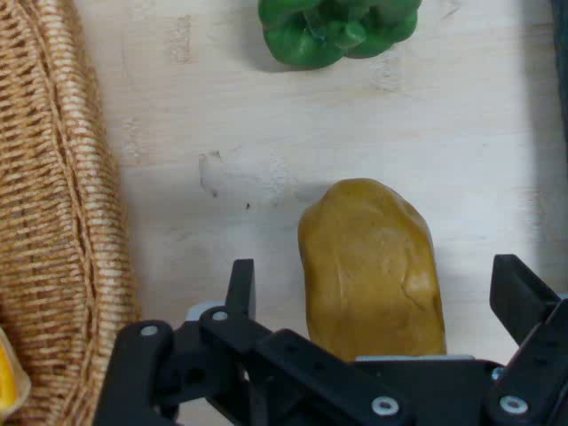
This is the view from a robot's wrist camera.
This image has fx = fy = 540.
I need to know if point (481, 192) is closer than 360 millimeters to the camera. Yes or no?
Yes.
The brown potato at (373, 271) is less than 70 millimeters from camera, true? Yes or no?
No.
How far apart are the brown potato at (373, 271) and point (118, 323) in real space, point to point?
Around 111 millimeters.
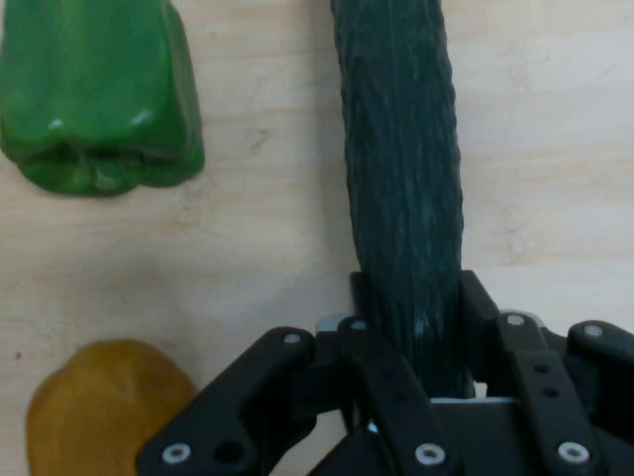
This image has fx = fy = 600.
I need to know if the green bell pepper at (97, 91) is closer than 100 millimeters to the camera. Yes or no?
No.
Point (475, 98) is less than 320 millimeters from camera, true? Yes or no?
Yes.
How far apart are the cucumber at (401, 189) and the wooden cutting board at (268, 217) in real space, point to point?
Around 73 millimeters.
